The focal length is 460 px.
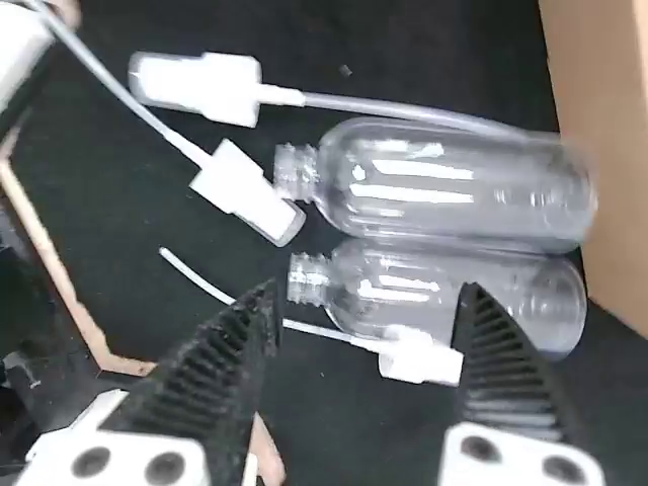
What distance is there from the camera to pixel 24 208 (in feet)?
0.62

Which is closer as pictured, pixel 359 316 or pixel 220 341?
pixel 220 341

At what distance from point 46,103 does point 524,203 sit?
18.1 centimetres

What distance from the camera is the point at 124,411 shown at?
8.6 centimetres

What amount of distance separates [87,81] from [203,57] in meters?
0.04

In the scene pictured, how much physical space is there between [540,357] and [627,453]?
20.5 centimetres

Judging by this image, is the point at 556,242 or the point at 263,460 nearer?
the point at 556,242

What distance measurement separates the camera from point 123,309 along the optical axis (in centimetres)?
20.2

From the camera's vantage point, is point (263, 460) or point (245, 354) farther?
point (263, 460)

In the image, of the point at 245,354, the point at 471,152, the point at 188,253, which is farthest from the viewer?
the point at 188,253

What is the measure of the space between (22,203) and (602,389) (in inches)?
10.93

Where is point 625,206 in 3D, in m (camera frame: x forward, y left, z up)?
(0.159, -0.106, 0.011)

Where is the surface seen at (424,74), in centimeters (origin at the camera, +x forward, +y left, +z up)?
(18.0, -4.2, 6.3)

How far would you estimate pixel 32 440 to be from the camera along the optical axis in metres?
0.21

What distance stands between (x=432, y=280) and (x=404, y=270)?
0.037 ft

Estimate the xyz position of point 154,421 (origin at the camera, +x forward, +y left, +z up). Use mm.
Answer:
(84, 30, -34)

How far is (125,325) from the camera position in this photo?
8.04 inches

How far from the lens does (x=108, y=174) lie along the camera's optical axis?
0.606ft

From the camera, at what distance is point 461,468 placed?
0.230 ft

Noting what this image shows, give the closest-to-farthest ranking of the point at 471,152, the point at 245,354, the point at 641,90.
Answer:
the point at 245,354 < the point at 641,90 < the point at 471,152

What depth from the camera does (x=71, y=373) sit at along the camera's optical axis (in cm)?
20.9

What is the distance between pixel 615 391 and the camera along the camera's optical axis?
228mm

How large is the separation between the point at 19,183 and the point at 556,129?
0.22 meters
